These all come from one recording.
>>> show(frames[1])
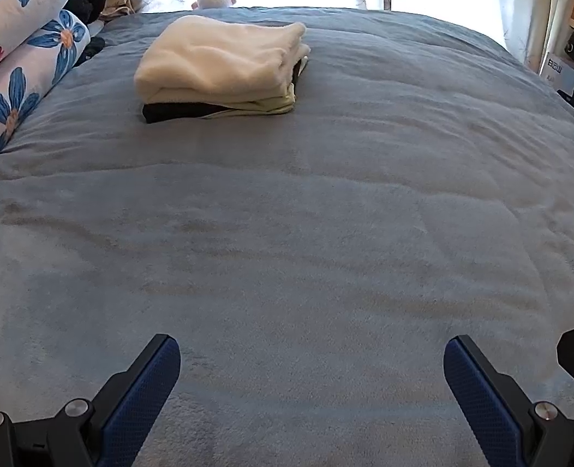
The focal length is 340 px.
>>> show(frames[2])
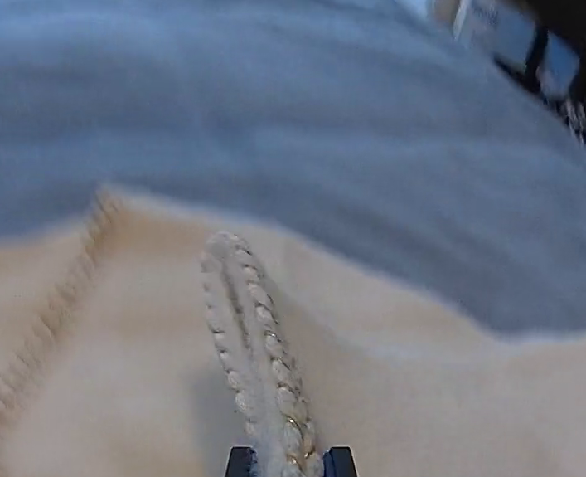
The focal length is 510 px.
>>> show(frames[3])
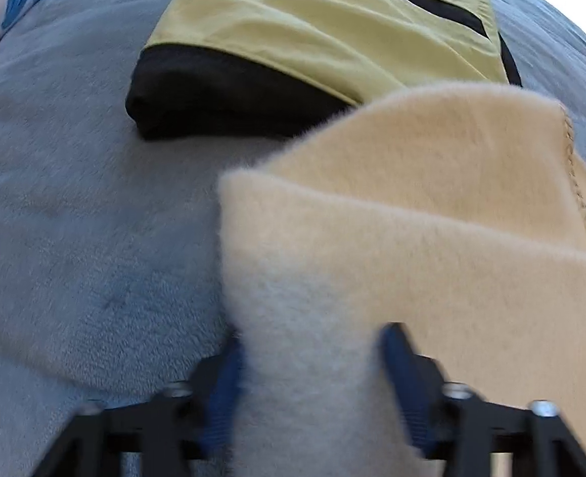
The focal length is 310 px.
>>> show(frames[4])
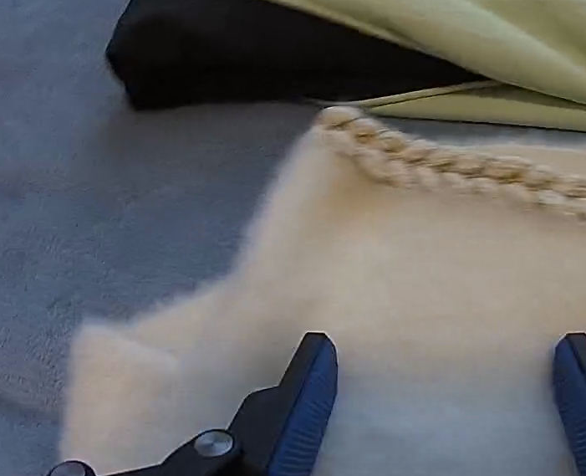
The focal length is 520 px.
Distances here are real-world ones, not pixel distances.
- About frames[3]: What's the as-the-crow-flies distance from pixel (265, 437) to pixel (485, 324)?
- Roughly 10.6 cm.
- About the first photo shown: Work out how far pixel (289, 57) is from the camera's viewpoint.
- Roughly 49.9 cm from the viewpoint.
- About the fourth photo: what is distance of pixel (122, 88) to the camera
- I'd say 22.8 cm.
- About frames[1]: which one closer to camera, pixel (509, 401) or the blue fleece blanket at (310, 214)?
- That's pixel (509, 401).
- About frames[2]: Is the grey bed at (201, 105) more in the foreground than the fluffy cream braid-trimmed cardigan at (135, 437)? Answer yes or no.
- no
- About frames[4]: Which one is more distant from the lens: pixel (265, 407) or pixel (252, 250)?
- Pixel (252, 250) is more distant.
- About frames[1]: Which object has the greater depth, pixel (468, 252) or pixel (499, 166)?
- Looks like pixel (499, 166).
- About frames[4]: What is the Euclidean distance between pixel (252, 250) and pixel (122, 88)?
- Looks like 13.7 cm.
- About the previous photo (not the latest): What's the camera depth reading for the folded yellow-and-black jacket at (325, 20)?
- Close to 16.1 cm.
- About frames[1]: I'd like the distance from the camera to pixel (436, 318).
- That's 26.6 cm.
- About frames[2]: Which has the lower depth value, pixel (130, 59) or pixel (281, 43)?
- Pixel (130, 59), it seems.
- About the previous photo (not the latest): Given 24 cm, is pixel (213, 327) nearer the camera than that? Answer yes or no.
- yes
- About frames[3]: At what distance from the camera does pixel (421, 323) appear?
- About 11.6 cm.
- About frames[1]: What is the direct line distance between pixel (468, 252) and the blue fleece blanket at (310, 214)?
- About 17.3 cm, straight-line.
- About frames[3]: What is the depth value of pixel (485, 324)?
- Close to 11.9 cm.
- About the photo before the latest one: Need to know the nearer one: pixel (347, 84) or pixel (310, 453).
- Pixel (310, 453).
